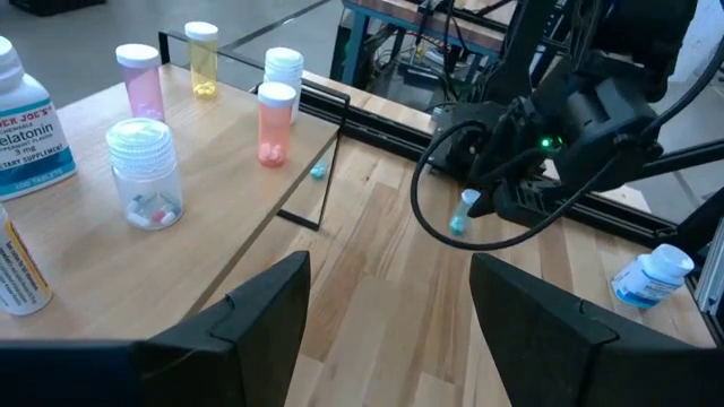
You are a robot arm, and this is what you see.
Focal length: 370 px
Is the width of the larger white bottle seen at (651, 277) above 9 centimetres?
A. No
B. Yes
A. No

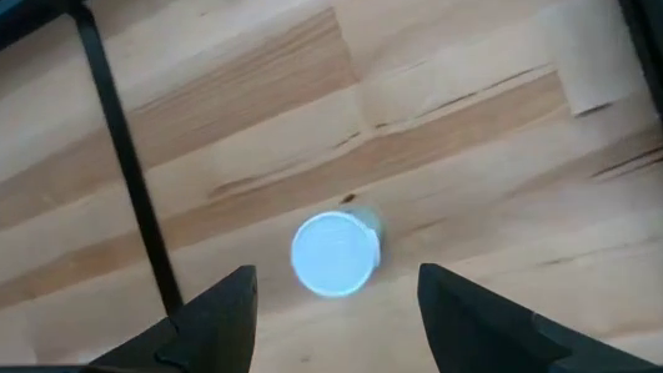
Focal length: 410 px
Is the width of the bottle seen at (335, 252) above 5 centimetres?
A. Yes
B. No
B. No

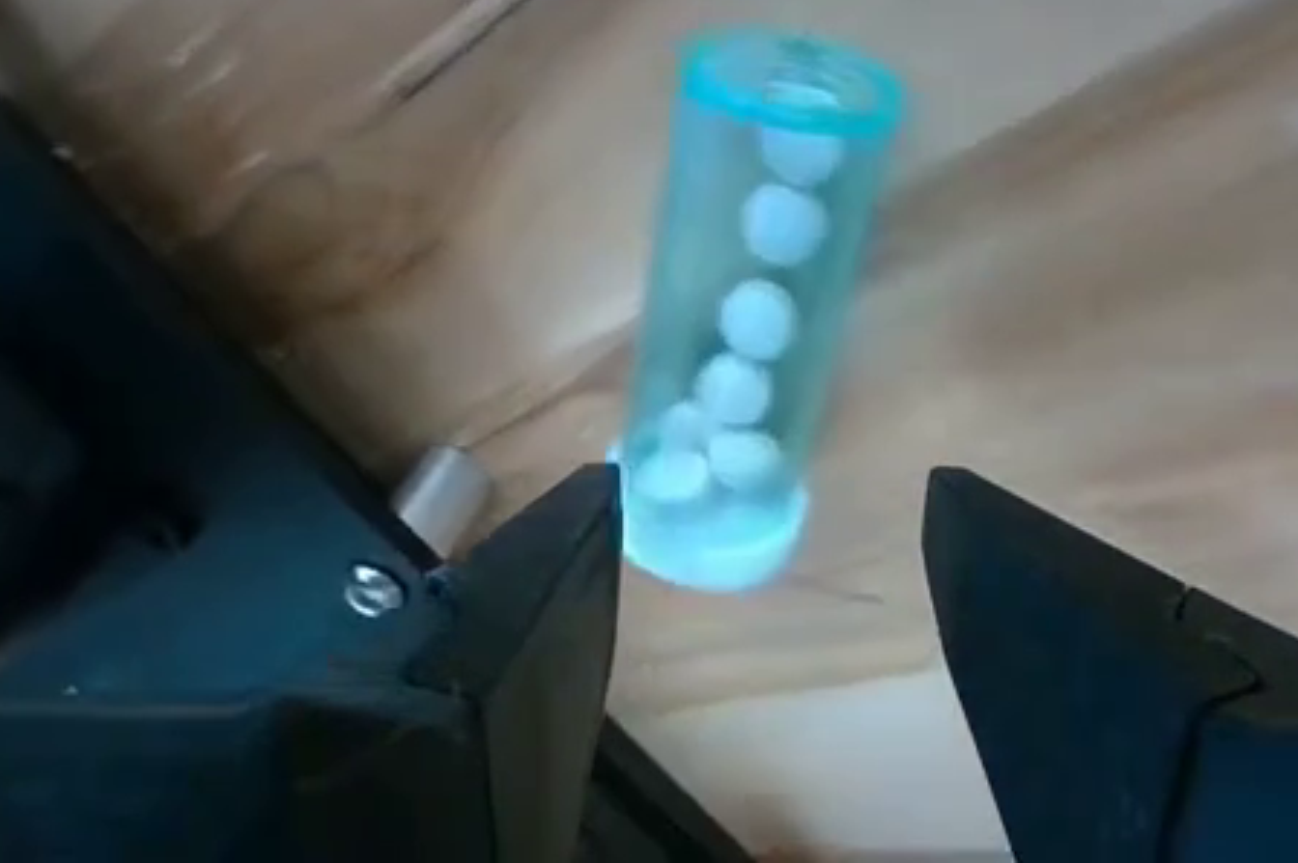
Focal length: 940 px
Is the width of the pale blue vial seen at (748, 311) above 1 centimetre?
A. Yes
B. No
A. Yes

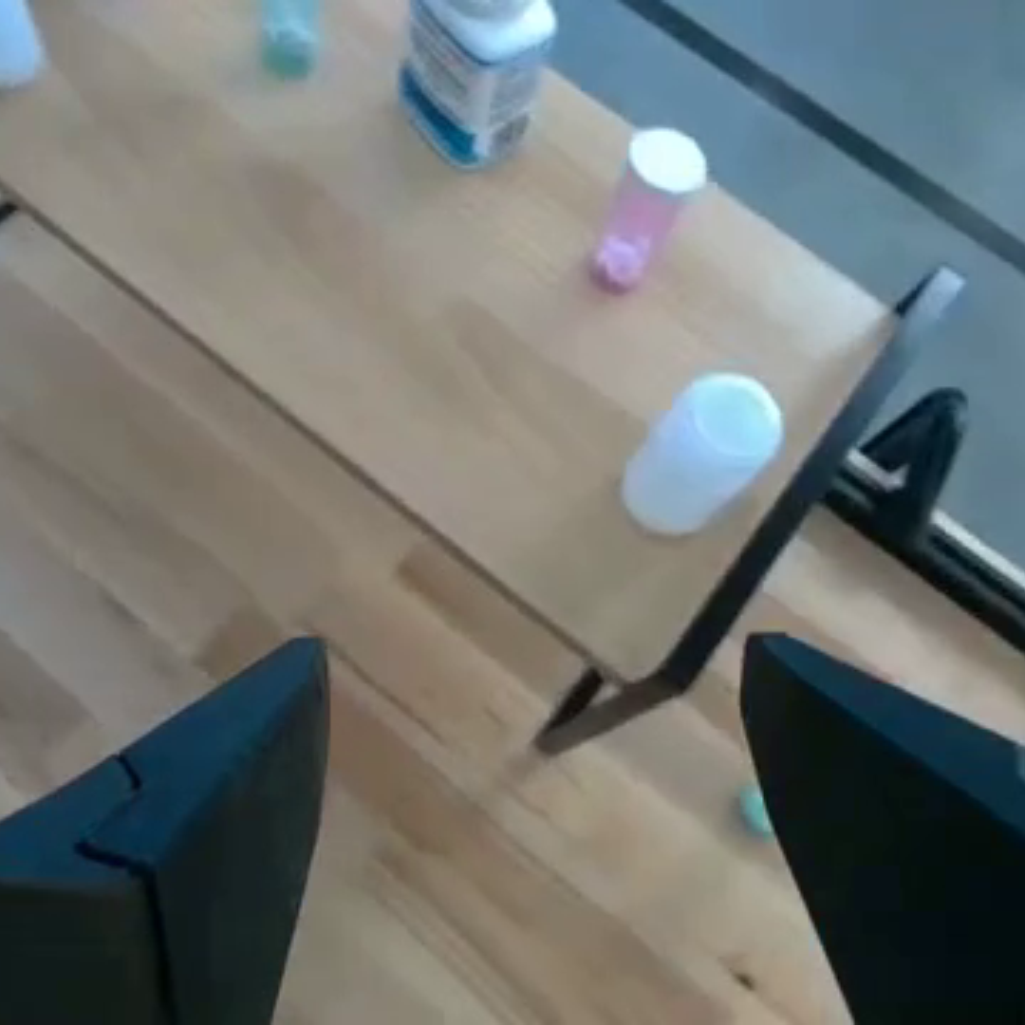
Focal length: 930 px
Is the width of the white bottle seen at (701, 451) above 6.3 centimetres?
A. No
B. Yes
A. No

